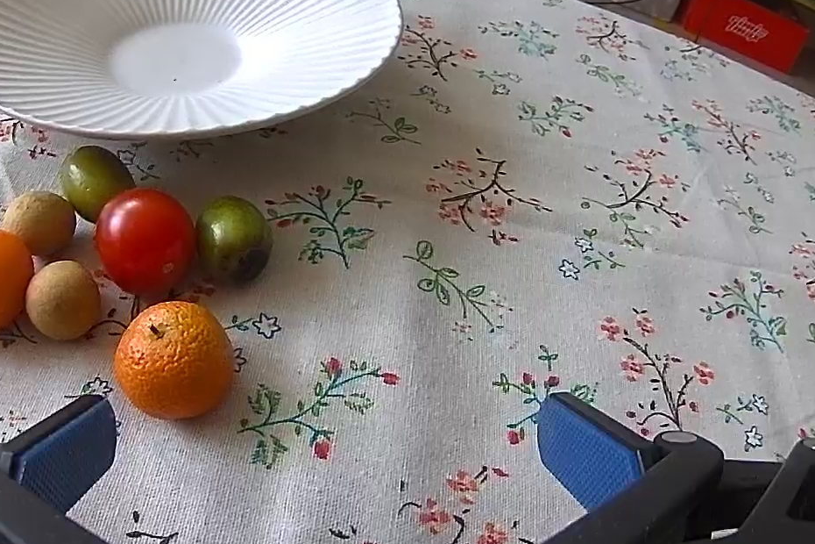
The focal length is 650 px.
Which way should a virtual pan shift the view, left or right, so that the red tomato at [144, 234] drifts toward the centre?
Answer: Left.
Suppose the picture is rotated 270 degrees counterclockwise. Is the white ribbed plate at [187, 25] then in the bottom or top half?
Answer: Top.
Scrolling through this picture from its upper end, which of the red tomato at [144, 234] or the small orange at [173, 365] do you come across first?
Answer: The red tomato.
